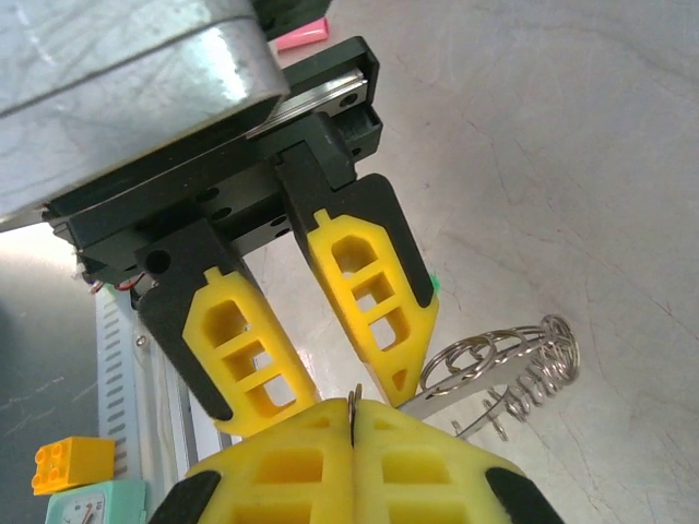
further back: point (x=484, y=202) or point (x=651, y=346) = point (x=484, y=202)
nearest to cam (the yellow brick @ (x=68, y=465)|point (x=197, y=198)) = point (x=197, y=198)
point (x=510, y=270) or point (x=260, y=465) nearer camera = point (x=260, y=465)
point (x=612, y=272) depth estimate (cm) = 25.6
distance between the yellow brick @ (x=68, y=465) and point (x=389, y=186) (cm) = 31.6
